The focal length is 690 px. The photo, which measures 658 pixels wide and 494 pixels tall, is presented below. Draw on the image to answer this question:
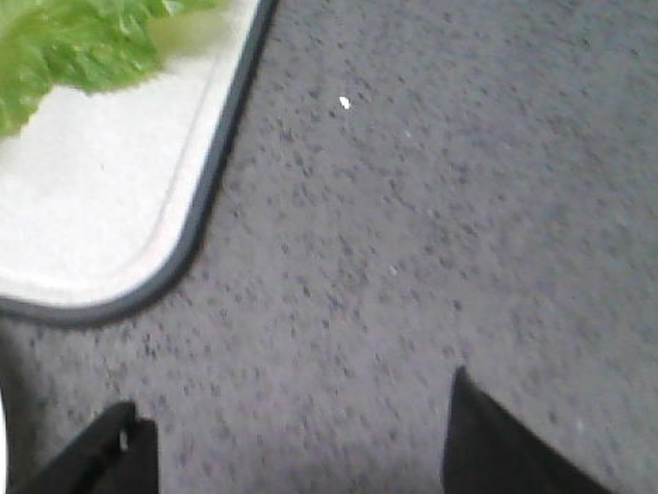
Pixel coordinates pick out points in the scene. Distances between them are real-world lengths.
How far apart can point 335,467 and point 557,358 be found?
93 mm

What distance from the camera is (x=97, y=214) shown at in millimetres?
271

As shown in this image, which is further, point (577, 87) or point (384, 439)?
point (577, 87)

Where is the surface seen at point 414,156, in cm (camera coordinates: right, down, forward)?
(3.7, -4.0, 30.9)

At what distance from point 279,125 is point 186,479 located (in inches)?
6.29

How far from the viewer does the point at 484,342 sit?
263 millimetres

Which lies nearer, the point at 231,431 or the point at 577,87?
the point at 231,431

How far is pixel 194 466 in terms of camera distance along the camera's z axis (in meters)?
0.228

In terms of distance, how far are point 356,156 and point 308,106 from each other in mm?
36

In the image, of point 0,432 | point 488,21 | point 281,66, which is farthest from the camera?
point 488,21

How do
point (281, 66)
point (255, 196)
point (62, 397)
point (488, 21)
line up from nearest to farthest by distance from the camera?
point (62, 397) < point (255, 196) < point (281, 66) < point (488, 21)

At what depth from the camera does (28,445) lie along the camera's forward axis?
0.741ft

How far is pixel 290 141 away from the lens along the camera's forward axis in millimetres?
309

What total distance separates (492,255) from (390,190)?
50 millimetres

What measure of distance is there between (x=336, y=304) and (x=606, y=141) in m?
0.152

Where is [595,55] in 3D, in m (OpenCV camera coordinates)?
(0.130, -0.094, 0.354)

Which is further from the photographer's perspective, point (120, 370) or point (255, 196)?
point (255, 196)

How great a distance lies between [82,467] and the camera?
3.45 inches

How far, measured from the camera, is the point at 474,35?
14.00 inches

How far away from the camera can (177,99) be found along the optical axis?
308mm

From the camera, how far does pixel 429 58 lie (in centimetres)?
34.4

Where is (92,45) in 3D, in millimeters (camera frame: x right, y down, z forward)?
(-105, -89, 305)

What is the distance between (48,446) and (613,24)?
330 mm
